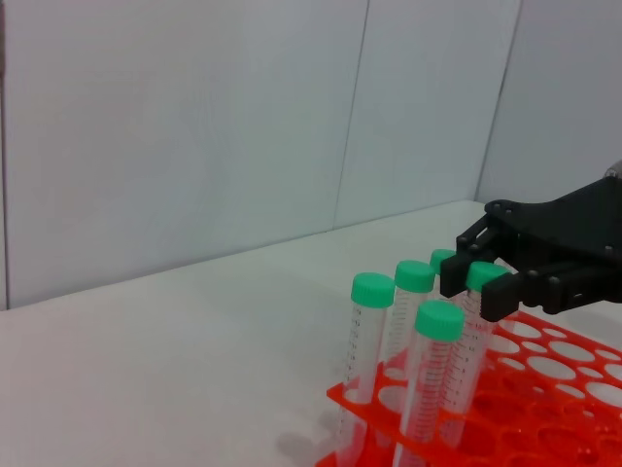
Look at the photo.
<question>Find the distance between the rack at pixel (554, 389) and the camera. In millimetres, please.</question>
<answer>Around 350 mm.</answer>
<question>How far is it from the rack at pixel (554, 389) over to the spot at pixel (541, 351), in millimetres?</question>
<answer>Around 46 mm.</answer>
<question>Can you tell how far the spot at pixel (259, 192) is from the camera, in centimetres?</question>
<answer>Around 61.4 cm.</answer>
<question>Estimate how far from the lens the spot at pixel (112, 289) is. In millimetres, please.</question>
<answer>Around 501 mm.</answer>
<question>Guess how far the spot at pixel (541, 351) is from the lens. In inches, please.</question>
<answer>Around 15.5 in.</answer>
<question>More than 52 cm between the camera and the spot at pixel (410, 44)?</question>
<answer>Yes.</answer>
